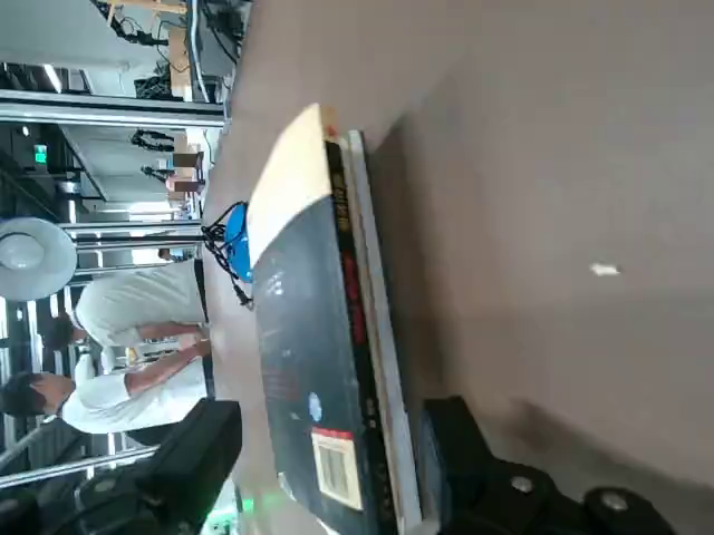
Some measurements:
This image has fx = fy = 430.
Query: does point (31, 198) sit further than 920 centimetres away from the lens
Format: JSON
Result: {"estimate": false}
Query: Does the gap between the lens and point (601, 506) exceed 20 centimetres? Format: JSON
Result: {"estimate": false}
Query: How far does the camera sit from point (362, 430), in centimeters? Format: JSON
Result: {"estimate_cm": 19}
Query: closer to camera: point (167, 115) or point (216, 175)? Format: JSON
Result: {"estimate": "point (167, 115)"}
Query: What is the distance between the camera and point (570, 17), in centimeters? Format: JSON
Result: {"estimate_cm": 13}
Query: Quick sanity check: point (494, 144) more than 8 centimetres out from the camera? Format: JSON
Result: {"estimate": true}
